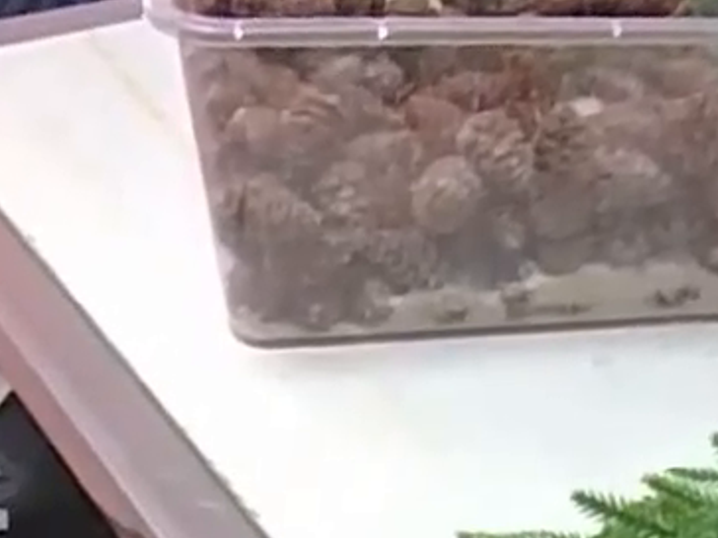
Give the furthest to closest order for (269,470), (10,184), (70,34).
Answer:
1. (70,34)
2. (10,184)
3. (269,470)

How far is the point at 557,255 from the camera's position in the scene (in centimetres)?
48.9

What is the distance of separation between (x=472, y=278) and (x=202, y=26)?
0.511 feet

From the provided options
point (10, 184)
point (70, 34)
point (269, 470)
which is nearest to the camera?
point (269, 470)

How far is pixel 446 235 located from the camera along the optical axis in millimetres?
477

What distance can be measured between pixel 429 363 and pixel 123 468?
0.121 metres

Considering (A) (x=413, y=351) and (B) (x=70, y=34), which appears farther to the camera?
(B) (x=70, y=34)

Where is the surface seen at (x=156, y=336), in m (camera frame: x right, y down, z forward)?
(-0.078, 0.026, 0.505)

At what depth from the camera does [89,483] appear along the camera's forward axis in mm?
459

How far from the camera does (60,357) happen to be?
1.599 feet

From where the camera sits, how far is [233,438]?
0.473 metres

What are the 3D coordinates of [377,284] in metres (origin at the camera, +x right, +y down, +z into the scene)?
(0.007, 0.006, 0.486)

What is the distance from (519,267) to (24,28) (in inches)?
13.83

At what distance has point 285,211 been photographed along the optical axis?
0.460 m

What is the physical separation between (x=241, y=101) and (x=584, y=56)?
0.183 metres

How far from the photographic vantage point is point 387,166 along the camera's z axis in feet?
1.690

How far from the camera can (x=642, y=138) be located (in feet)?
1.531

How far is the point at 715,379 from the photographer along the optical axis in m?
0.488

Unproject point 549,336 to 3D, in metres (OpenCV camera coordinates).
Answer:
(0.077, 0.027, 0.505)

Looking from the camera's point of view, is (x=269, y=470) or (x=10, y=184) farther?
(x=10, y=184)

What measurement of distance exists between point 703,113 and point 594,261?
0.247 feet

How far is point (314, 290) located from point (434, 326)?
2.07 inches
